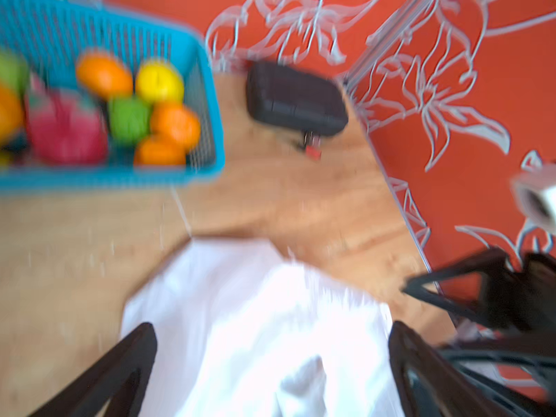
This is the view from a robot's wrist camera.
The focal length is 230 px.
Please estimate how far the pink dragon fruit lies ahead of the gripper tips along its pointing axis. In millimeters, please. A rough figure will do. Write numbers in words. Two hundred twenty-eight millimetres
Determine the lateral and vertical displacement of the end effector required to align it with the pink dragon fruit in the gripper's own frame. In millimeters, please. A rough figure will do. Write numbers in words. Two hundred forty-four millimetres left and thirty-three millimetres up
